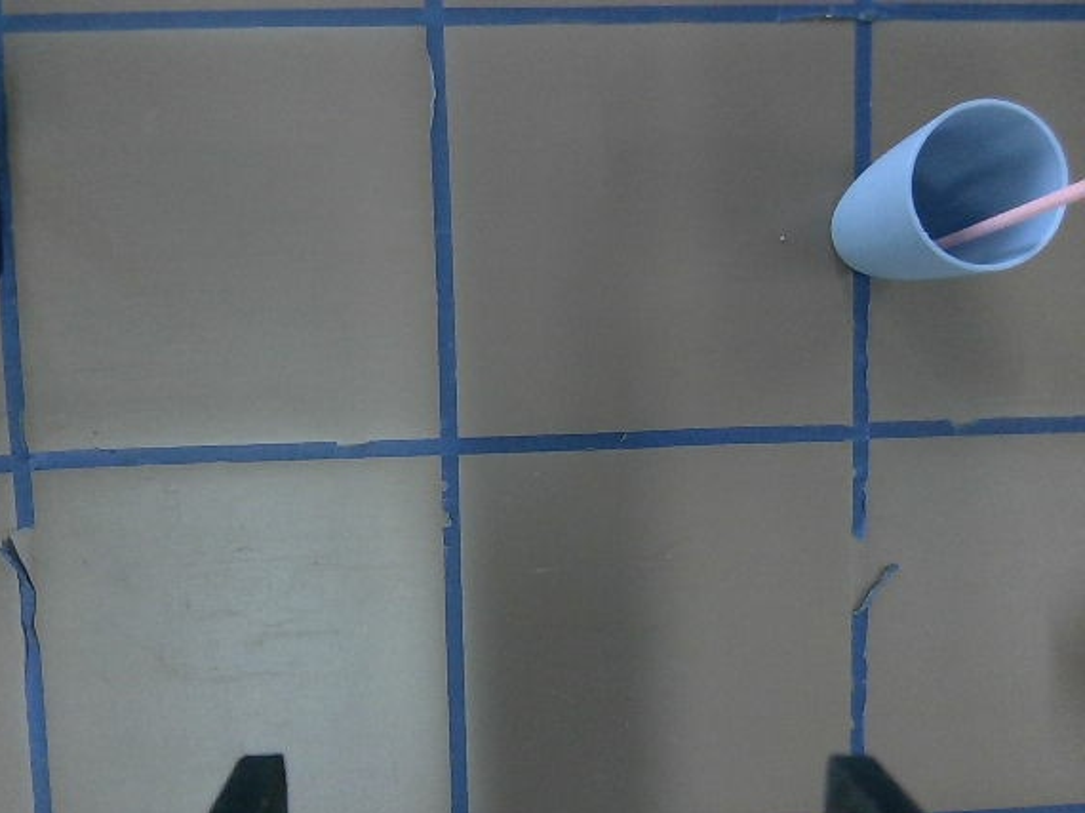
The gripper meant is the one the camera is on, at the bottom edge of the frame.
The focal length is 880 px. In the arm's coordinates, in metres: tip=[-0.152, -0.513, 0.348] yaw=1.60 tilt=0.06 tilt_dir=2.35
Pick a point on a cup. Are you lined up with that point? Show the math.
Cup: at (985, 157)
Going straight down, the gripper lands at: (477, 520)
Offset right in the picture ≈ 0.253 m
Offset up in the picture ≈ 0.187 m
Picture right, in the arm's axes = (cos(yaw), sin(yaw)) = (cos(1.60), sin(1.60)) = (-0.029, 1.000)
Picture up, in the arm's axes = (-sin(yaw), cos(yaw)) = (-1.000, -0.029)
Move = offset right × picture right + offset up × picture up = 0.253 × (-0.029, 1.000) + 0.187 × (-1.000, -0.029) = (-0.194, 0.248) m
Target = tip + move = (-0.152, -0.513) + (-0.194, 0.248) = (-0.346, -0.265) m
Distance to move = √((-0.194)² + 0.248²) = 0.315 m
Lined up (within 0.02 m)? 0.315 ≥ 0.02, so no
